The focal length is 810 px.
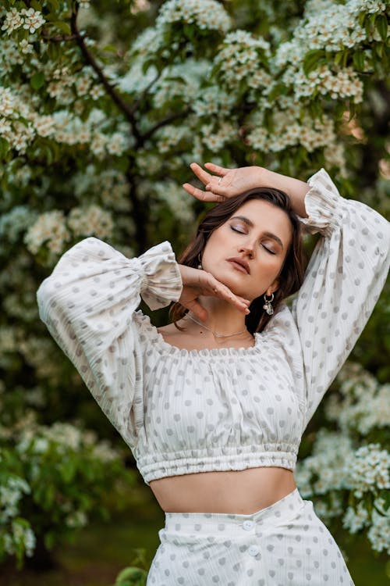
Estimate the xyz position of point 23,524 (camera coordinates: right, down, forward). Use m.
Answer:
(-0.80, 1.08, 3.77)

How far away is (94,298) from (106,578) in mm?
4730

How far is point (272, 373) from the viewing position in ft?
8.06

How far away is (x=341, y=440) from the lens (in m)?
4.18

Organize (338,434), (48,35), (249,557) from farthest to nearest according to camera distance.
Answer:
1. (338,434)
2. (48,35)
3. (249,557)

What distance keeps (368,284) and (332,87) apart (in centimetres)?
102

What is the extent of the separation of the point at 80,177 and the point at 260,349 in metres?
2.25

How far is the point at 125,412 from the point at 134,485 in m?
2.80

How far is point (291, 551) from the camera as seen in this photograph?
231cm

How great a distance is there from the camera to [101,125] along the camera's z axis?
13.6ft

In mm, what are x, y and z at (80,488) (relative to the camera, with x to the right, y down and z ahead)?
(-653, 1116, 4625)

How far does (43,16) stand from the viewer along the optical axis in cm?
304

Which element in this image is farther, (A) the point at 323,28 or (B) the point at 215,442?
(A) the point at 323,28

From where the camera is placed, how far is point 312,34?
328cm

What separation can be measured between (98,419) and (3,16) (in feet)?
10.9

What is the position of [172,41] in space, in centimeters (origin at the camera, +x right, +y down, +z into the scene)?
(-10, -114, 369)

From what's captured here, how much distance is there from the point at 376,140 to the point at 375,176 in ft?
2.53

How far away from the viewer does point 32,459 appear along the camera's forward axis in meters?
4.50

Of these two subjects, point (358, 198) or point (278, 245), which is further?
point (358, 198)

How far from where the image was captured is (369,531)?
3.51 metres

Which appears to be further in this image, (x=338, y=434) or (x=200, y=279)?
(x=338, y=434)

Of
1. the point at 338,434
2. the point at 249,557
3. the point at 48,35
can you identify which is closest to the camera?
the point at 249,557

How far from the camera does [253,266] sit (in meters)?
2.49
